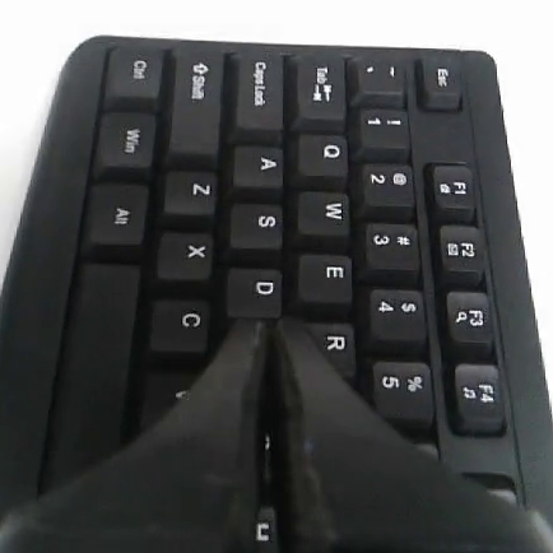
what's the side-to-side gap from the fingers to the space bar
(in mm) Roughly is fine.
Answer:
43 mm left
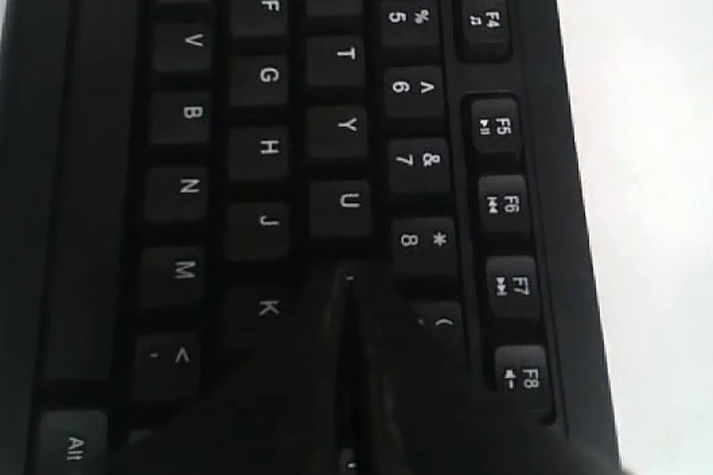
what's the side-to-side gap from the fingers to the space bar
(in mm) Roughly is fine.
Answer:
60 mm left
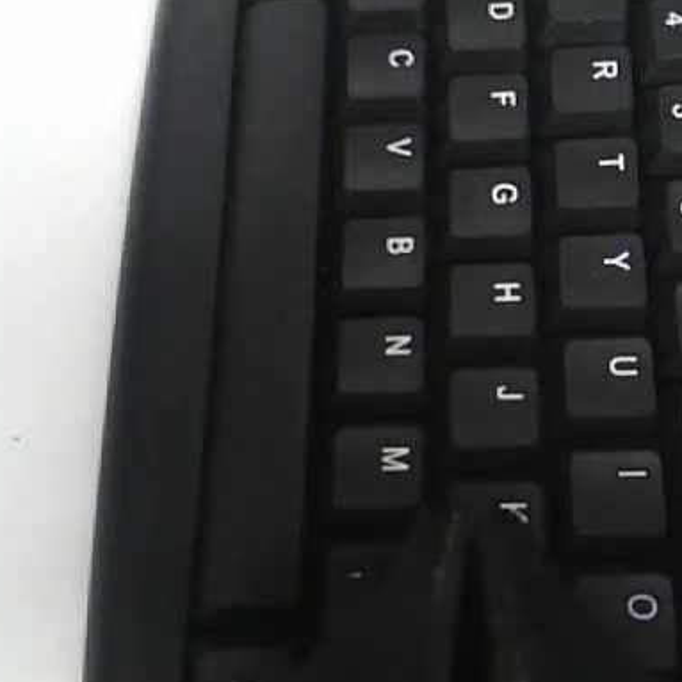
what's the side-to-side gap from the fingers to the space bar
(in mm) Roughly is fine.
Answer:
34 mm left
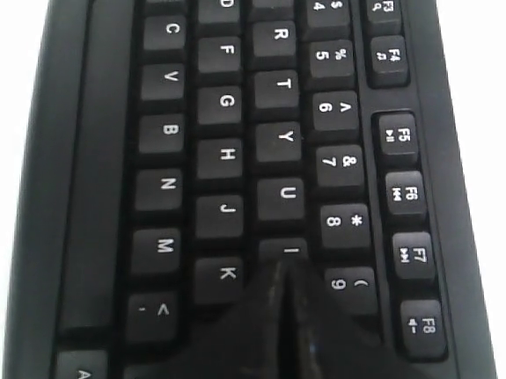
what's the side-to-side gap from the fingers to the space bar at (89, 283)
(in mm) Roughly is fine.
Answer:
58 mm left
